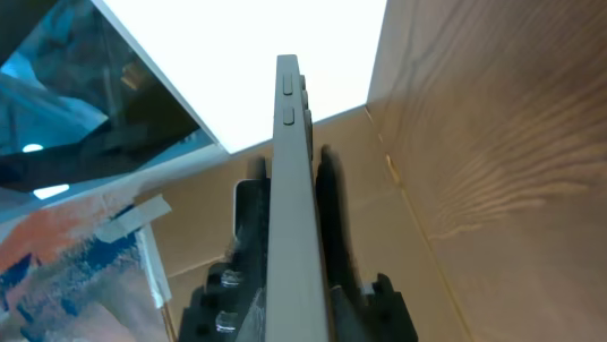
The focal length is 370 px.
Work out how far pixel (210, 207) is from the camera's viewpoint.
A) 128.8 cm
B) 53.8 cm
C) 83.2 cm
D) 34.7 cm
C) 83.2 cm
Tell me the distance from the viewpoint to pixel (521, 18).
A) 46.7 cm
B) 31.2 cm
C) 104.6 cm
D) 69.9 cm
B) 31.2 cm
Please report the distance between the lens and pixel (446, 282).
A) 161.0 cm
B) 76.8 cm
B) 76.8 cm
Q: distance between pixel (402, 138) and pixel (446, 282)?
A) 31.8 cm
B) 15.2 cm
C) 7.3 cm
A) 31.8 cm
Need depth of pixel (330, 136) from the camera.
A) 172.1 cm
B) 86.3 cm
B) 86.3 cm
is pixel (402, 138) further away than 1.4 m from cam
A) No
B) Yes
A) No
